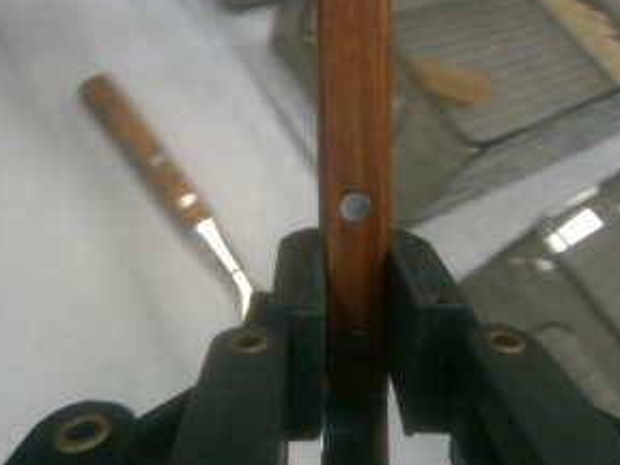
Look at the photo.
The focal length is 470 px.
What's the camera's distance to the point at (x=369, y=37) (cm)?
8.1 centimeters
Could you check which is nearer to the camera, the point at (x=26, y=296) or the point at (x=386, y=44)?
The point at (x=386, y=44)
Need the farther of the point at (x=584, y=263) and the point at (x=151, y=349) from the camera.
The point at (x=584, y=263)
What's the depth to the point at (x=268, y=268) (cm)?
22.2 centimeters
How far are the point at (x=386, y=44) and the point at (x=369, y=37) from each other (cm)?
0.3 centimeters
Calculate the distance from the point at (x=141, y=367) to the point at (x=26, y=296). I need it in cm.
5.5 centimeters
